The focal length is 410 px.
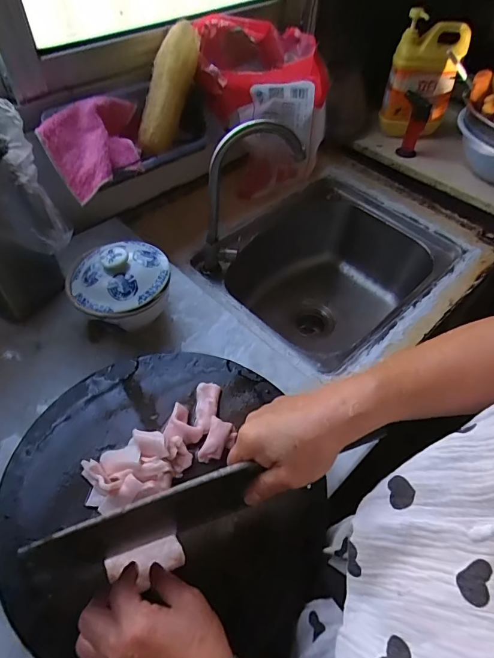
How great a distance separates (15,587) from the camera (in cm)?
36.4

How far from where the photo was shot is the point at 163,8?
0.911 meters

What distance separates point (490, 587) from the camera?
0.707 feet

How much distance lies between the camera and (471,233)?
88.0cm

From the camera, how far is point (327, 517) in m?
0.455

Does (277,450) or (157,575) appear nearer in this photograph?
(277,450)

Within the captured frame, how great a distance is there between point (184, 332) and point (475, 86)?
2.444 ft

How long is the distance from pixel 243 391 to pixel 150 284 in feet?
0.621

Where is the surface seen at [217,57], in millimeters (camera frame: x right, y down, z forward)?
(-56, -516, 775)

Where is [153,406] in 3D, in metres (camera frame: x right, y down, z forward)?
(-0.113, 0.093, 0.495)

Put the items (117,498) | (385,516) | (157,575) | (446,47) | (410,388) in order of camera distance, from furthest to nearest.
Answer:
(446,47) > (117,498) > (157,575) > (410,388) > (385,516)

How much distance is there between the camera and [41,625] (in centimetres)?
35.4

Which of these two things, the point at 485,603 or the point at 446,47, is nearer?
the point at 485,603

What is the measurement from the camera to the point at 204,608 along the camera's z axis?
316mm

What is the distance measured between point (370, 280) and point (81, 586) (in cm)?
87.6

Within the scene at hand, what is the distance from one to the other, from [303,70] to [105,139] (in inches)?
13.94

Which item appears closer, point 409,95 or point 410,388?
point 410,388

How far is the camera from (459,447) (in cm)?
26.5

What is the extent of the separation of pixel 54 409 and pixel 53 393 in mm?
59

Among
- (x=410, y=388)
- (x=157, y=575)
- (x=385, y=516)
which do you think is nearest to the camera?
(x=385, y=516)

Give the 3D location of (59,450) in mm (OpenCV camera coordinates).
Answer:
(-209, 135, 455)

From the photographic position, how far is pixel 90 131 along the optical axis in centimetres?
61.2

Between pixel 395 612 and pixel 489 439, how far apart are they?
0.122m
